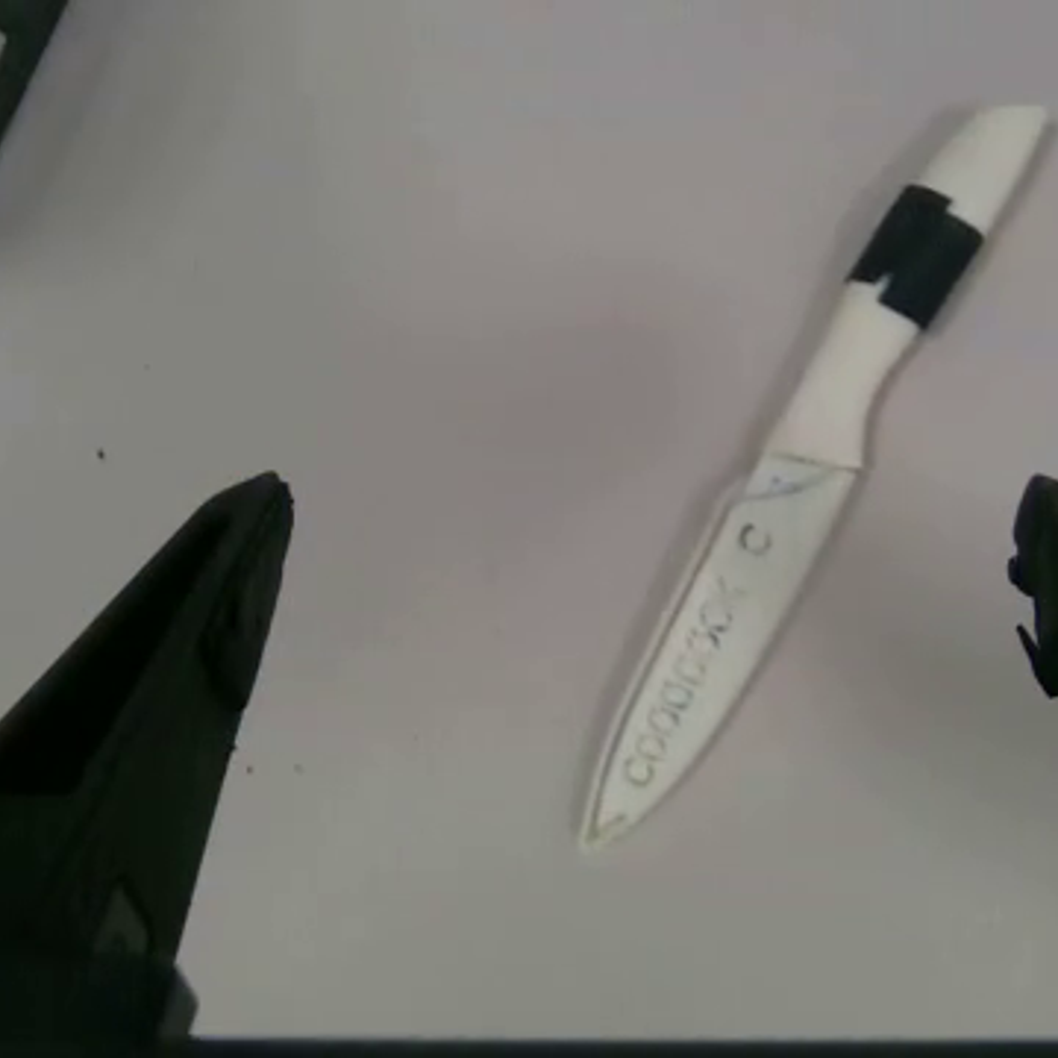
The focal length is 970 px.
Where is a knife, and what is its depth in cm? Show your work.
Position in the image: (759, 545)
Edge pixels: (598, 847), (996, 107)
Span in pixels = sqrt((996 - 598)**2 + (847 - 107)**2) = 840 px
True span ~ 20.2 cm
Depth = focal length * true span / span in pixels = 970 * 20.2 / 840 = 23.3 cm
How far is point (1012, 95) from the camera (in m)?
0.226
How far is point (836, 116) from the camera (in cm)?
23.4
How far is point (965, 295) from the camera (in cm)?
22.8
